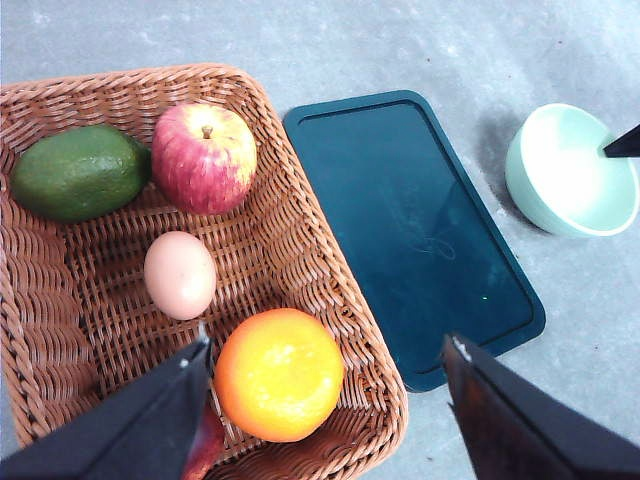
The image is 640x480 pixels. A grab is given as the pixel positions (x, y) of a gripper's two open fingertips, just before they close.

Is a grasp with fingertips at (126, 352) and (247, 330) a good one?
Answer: No

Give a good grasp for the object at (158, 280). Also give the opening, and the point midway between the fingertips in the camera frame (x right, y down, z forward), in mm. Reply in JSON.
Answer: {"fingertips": [[127, 287], [228, 278]], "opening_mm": 65, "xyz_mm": [-105, 30, 312]}

